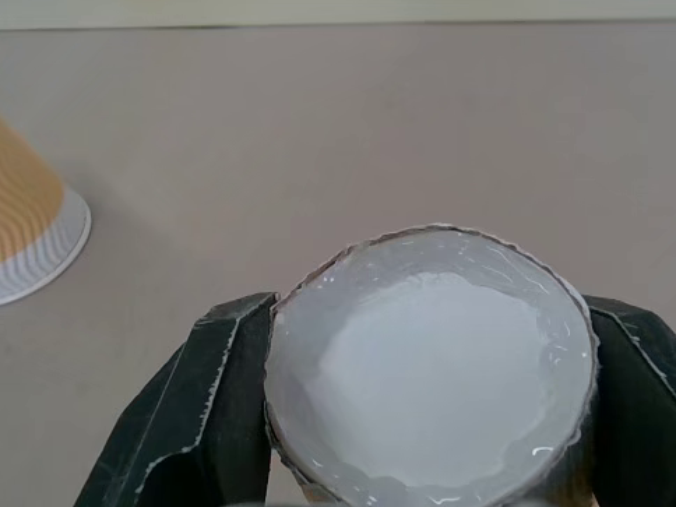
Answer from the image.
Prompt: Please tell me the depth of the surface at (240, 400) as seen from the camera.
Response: 2.9 inches

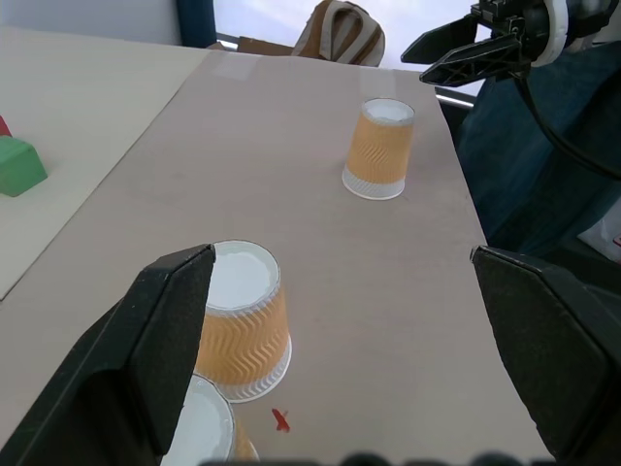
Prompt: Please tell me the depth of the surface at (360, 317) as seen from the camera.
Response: 11.7 inches

